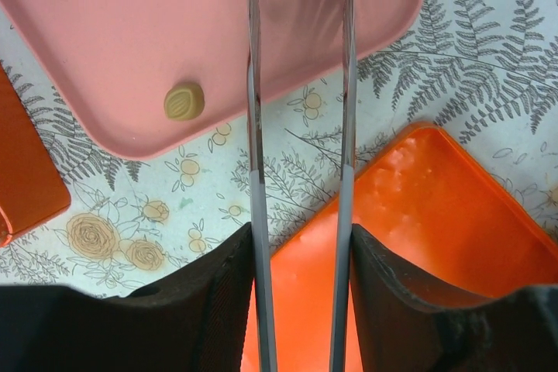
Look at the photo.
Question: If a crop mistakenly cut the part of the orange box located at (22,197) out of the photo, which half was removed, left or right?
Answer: left

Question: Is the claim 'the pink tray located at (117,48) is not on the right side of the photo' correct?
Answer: yes

